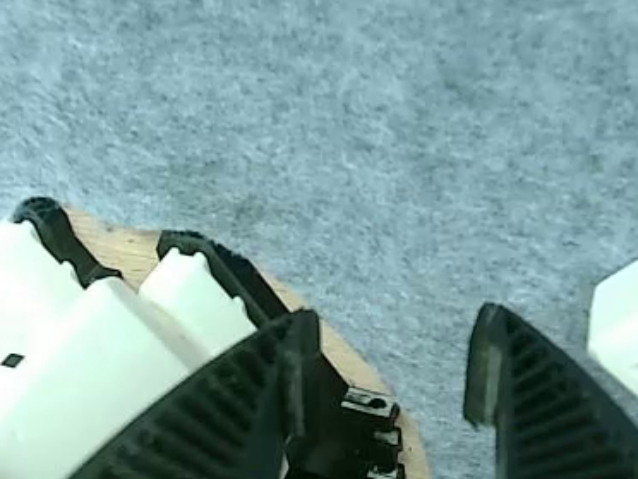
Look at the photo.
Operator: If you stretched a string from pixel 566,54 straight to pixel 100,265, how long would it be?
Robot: 14.7 cm
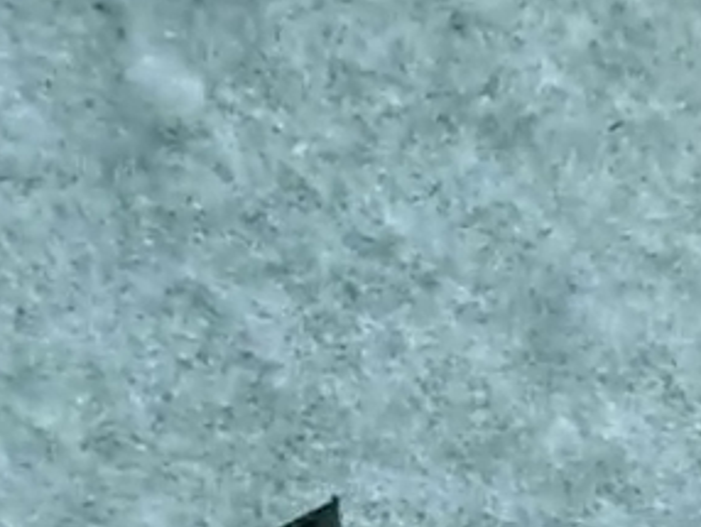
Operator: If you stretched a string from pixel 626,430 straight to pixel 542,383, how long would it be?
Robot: 1.2 cm
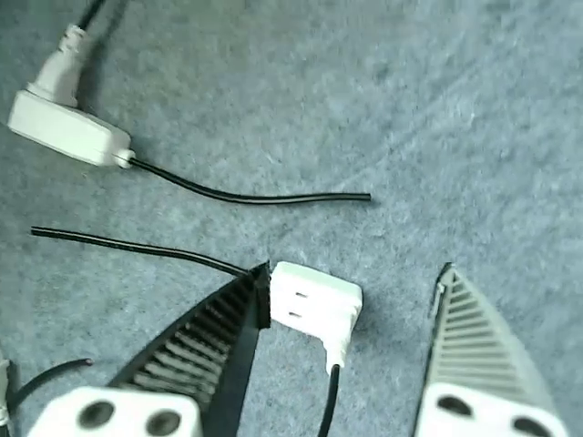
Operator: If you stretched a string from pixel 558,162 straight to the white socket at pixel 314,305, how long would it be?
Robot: 14.3 cm
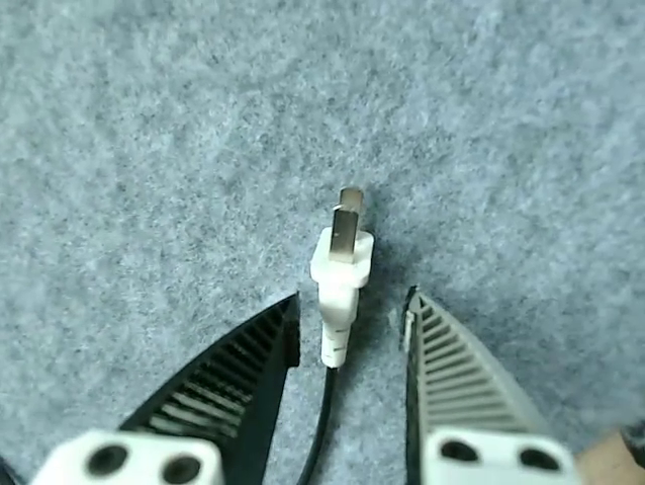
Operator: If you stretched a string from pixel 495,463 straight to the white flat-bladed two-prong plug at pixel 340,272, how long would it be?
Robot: 5.6 cm
